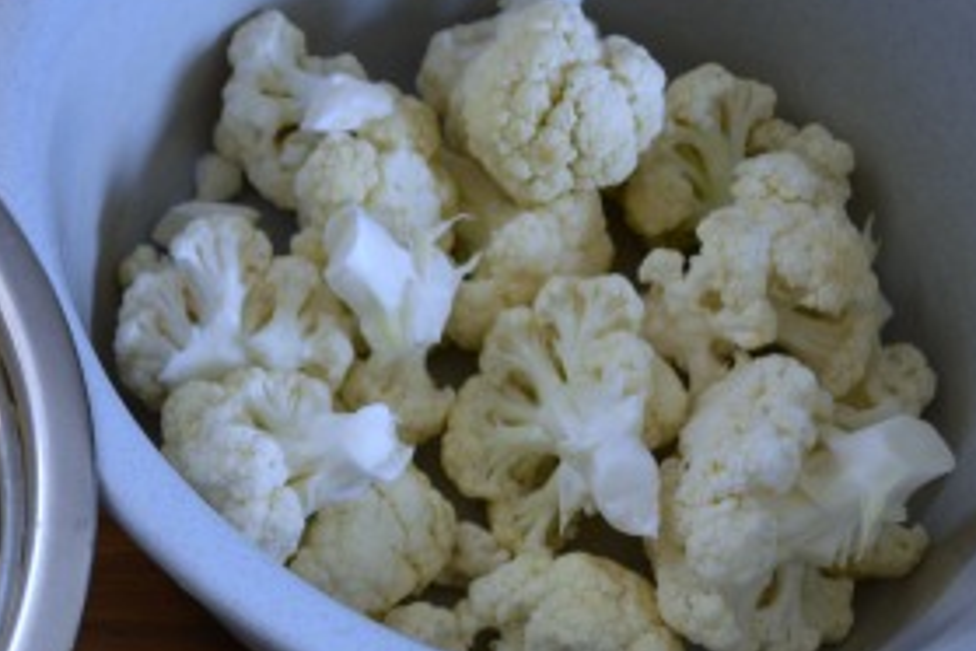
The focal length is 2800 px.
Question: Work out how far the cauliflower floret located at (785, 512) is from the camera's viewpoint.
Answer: About 0.574m

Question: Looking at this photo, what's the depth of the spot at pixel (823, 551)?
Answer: About 0.578m

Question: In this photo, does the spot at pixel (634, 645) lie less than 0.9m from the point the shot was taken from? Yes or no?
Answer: Yes

